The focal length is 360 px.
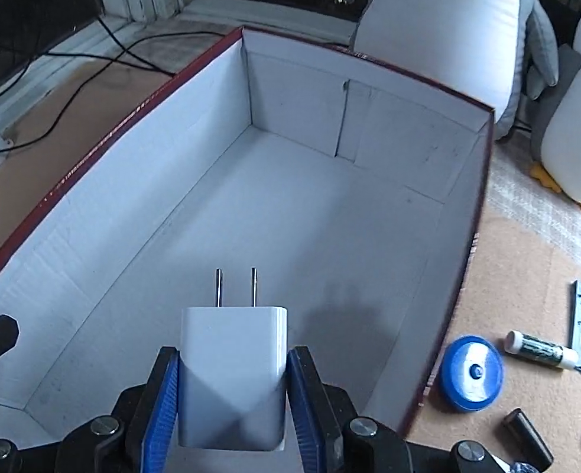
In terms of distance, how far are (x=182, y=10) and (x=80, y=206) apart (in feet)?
1.524

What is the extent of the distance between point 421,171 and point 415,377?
19.0 cm

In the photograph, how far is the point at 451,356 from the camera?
0.207 meters

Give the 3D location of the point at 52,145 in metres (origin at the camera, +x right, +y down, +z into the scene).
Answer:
(-0.241, -0.100, 0.313)

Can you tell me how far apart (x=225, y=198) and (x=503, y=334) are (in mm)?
235

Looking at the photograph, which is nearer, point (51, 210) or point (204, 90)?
point (51, 210)

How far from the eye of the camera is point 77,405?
18.3cm

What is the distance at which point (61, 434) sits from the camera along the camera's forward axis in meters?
0.171

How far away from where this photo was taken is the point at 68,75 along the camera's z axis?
1.278ft

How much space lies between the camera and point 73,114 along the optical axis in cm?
34.1

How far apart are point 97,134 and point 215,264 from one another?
20.1 cm

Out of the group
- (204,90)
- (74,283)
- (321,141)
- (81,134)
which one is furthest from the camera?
(81,134)

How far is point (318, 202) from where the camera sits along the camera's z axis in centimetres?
27.9

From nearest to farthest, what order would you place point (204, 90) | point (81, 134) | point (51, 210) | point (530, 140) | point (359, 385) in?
1. point (51, 210)
2. point (359, 385)
3. point (204, 90)
4. point (81, 134)
5. point (530, 140)

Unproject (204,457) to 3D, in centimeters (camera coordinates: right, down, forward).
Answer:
(-4.5, 12.6, 17.7)

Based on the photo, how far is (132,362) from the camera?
8.00 inches

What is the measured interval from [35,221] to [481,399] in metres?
0.273

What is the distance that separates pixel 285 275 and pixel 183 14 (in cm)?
46.9

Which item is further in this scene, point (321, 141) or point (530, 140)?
point (530, 140)

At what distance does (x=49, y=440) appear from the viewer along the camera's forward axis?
0.162 meters

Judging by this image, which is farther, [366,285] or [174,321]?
[366,285]

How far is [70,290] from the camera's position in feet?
0.602

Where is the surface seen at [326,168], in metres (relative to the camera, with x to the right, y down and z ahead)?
(0.031, -0.056, 0.299)
